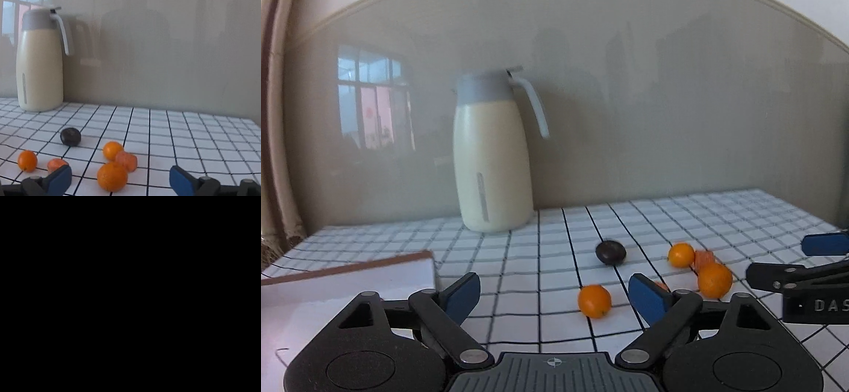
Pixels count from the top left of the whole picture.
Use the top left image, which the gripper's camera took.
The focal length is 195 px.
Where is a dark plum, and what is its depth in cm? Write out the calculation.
Position in the image: (71, 136)
Endpoints: (60, 137), (81, 137)
Size in the image = 81 - 60 = 21 px
True size ~ 3.9 cm
Depth = focal length * true size / size in the image = 195 * 3.9 / 21 = 36.2 cm
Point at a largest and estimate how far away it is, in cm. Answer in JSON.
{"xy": [112, 176], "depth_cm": 23.6}
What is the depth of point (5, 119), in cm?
43.0
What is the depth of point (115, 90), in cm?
55.2
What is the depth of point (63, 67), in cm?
54.4
